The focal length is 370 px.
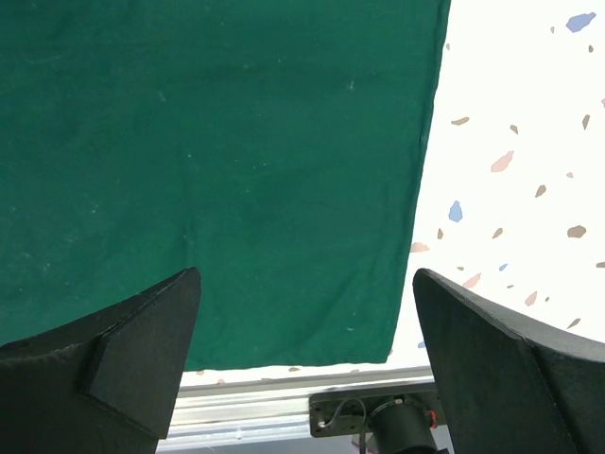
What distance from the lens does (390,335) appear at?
380 mm

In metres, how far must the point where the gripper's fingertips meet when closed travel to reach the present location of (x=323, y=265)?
0.180

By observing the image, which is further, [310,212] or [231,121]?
[310,212]

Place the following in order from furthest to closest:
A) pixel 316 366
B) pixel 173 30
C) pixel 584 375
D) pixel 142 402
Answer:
pixel 316 366 > pixel 173 30 > pixel 142 402 > pixel 584 375

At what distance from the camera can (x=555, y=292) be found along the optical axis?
1.238ft

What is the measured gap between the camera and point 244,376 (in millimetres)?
397

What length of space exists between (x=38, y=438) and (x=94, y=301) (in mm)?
296

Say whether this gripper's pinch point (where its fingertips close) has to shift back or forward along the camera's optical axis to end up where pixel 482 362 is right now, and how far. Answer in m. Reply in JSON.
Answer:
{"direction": "back", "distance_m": 0.058}

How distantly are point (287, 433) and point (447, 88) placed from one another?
0.414 m

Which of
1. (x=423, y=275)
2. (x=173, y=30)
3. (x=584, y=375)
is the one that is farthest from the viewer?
(x=173, y=30)

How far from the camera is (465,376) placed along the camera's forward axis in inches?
3.99

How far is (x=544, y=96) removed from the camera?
0.904 feet

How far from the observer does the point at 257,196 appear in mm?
290

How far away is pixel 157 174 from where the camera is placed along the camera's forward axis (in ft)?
0.899

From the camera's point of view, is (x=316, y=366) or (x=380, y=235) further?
(x=316, y=366)

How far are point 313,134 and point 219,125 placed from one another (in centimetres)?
6.7

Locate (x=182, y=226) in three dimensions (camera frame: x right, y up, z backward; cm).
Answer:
(-10.2, 0.5, -29.7)

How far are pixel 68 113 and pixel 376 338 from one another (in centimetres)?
32.6

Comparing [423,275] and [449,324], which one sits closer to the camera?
[449,324]

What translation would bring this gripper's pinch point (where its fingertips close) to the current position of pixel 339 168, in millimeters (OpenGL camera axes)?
(24, 67, -136)

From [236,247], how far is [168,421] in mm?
200

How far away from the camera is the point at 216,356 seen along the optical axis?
1.219ft

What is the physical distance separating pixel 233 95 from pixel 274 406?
33.9 centimetres

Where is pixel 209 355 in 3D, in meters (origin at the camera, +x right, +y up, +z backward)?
(-0.100, -0.122, -0.370)

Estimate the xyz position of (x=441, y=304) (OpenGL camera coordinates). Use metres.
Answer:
(0.042, -0.023, -0.119)

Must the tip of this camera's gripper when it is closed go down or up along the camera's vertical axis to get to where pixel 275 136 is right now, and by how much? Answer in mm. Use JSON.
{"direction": "up", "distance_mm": 87}

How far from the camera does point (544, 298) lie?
38.1 centimetres
